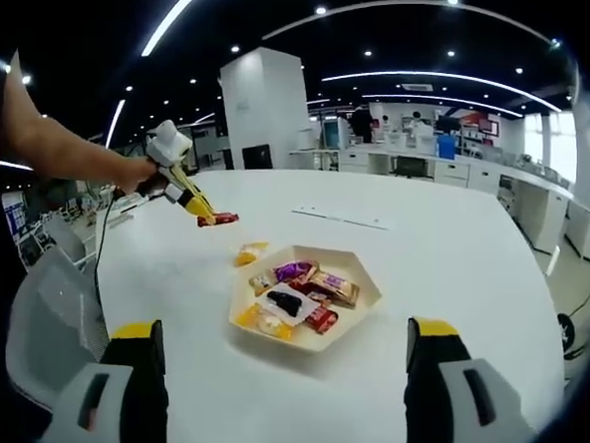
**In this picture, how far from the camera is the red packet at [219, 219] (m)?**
0.394

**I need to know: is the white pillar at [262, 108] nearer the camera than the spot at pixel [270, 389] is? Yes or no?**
No

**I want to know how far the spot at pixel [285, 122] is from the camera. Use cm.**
307.1

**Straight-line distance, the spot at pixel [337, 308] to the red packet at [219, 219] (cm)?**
27.3

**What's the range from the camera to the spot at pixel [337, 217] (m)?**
0.569

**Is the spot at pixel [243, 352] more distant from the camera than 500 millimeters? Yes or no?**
No

